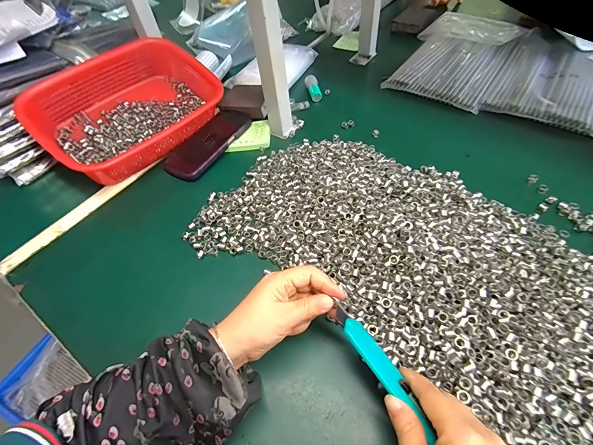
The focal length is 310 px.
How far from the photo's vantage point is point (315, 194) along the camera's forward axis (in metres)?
0.436

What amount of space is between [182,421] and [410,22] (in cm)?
91.1

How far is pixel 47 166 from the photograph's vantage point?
0.569 metres

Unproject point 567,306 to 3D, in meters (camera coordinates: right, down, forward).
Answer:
(0.275, 0.085, 0.312)

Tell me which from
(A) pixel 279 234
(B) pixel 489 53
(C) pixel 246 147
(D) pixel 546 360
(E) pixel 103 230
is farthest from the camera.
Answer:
(B) pixel 489 53

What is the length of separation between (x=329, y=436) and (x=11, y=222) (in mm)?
650

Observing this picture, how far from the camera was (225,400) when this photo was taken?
25.6 centimetres

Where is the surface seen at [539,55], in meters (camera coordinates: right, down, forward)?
(0.486, -0.334, 0.624)

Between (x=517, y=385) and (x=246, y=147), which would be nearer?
(x=517, y=385)

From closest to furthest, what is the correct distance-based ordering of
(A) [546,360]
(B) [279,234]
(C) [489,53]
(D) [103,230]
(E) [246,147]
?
(A) [546,360] → (B) [279,234] → (D) [103,230] → (E) [246,147] → (C) [489,53]

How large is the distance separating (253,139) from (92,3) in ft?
3.934

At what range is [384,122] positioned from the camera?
1.871 ft

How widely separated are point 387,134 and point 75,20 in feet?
2.205

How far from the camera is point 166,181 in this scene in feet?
1.683

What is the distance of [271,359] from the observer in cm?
32.7

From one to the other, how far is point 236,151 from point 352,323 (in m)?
0.376

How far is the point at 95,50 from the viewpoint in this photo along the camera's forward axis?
0.569 meters

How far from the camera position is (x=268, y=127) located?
560 millimetres

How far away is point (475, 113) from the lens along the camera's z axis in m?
0.554

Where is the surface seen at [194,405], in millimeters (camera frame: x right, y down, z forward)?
(-84, 151, 252)

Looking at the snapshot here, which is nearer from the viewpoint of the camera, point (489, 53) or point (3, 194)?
point (3, 194)

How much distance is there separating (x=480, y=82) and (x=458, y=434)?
61.0 centimetres

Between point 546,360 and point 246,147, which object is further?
point 246,147
